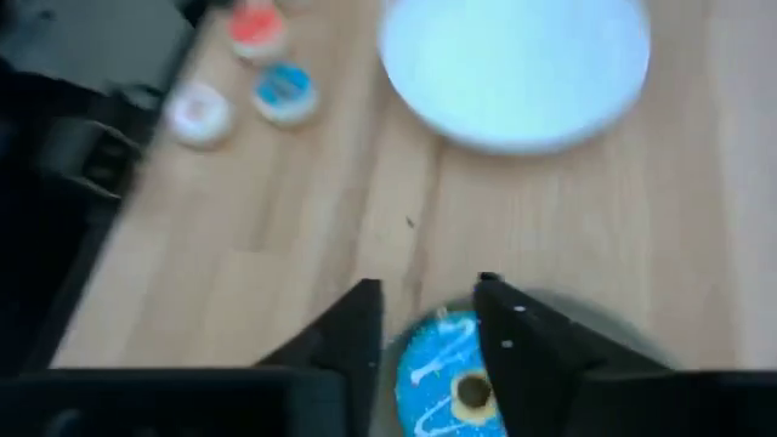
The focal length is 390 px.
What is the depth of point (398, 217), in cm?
26.9
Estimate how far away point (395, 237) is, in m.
0.264
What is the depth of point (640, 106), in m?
0.283
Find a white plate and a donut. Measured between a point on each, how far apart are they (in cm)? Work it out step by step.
White plate: at (516, 72), depth ≈ 29.3 cm
Donut: at (284, 89), depth ≈ 29.9 cm
Gap in the image plane ≈ 17.5 cm
Depth gap = 29.9 − 29.3 = 0.6 cm
Straight-line distance = √(gap in the image plane² + depth gap²) = √(17.5² + 0.6²) = 17.5 cm
